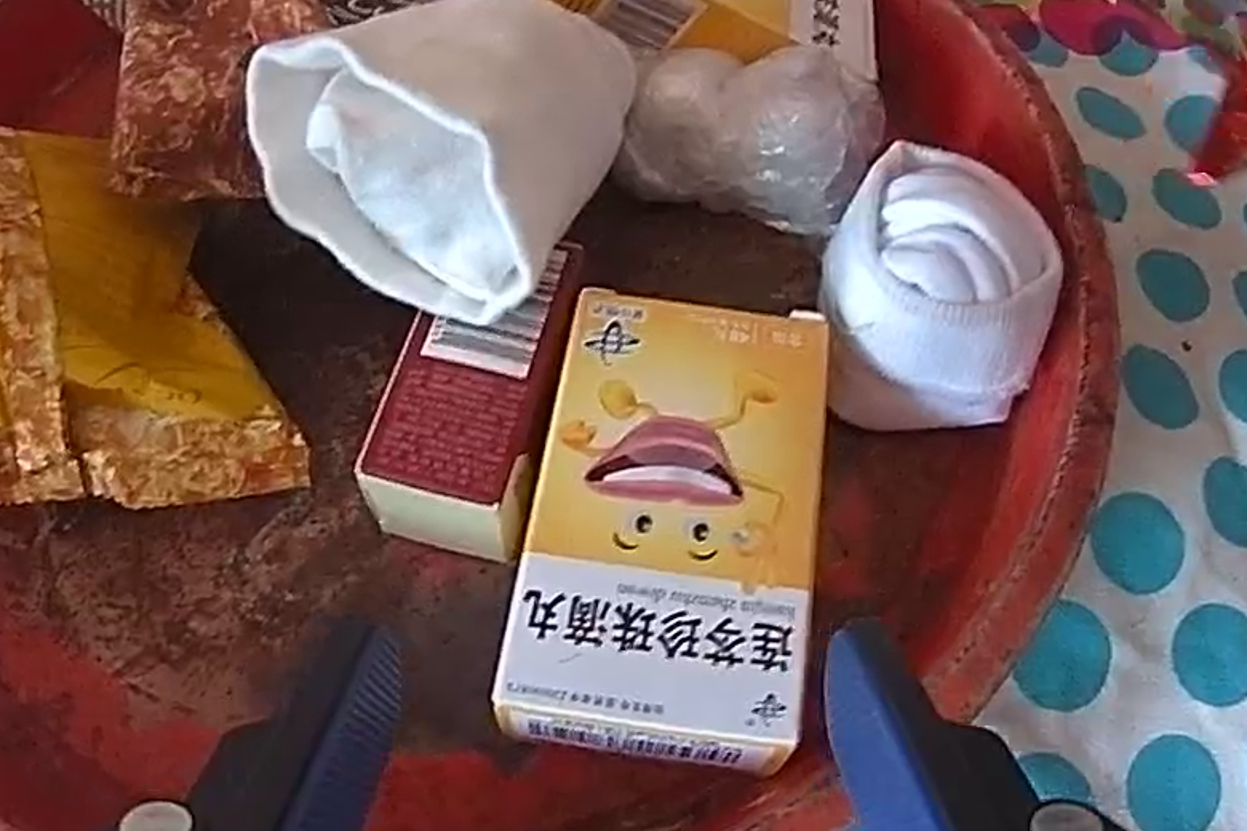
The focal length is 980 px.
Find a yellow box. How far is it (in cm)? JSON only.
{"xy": [656, 627], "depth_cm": 15.9}
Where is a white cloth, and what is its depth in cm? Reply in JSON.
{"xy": [434, 144], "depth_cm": 16.7}
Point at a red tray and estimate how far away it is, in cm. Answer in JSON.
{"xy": [34, 670], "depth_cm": 18.0}
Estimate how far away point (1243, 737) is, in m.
0.17
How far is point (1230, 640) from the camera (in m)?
0.18
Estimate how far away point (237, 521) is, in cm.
20.1
